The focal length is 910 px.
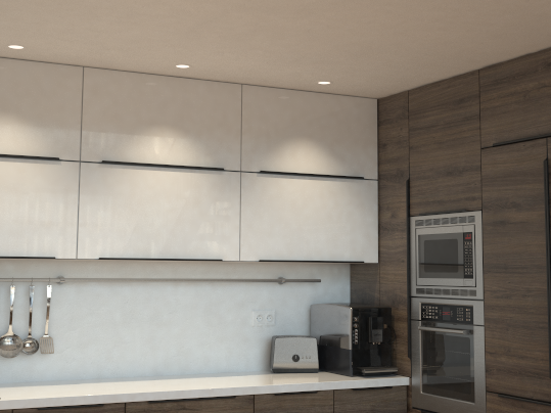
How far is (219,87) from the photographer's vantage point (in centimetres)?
477

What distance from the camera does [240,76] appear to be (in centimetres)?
465

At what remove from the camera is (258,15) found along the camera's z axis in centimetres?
354

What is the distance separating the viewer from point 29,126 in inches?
170

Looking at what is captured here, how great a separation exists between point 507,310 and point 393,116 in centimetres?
139

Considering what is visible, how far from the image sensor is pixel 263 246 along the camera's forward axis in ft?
15.8

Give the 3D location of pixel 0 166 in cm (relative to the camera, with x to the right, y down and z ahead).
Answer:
(-128, -19, 424)

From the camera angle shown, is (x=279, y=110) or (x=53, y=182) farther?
(x=279, y=110)

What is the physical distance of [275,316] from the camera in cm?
519

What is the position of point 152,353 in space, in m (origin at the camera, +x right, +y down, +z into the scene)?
(-0.65, 0.77, 4.86)

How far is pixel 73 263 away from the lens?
469cm

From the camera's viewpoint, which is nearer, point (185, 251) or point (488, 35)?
point (488, 35)

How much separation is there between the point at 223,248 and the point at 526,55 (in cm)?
180

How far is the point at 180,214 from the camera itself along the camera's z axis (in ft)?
15.2

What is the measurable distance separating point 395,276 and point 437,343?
143 cm

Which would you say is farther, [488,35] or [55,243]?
[55,243]

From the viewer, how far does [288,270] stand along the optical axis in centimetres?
525

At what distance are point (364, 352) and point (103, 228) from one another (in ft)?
5.08

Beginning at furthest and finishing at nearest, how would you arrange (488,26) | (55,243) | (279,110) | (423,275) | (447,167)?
(423,275) > (279,110) > (447,167) > (55,243) > (488,26)

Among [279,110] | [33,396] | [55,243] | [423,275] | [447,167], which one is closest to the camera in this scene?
[33,396]

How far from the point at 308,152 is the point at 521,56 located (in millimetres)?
1335

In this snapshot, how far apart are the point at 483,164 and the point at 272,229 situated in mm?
1178

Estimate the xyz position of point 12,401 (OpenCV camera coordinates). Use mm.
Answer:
(-1123, 831, 3940)
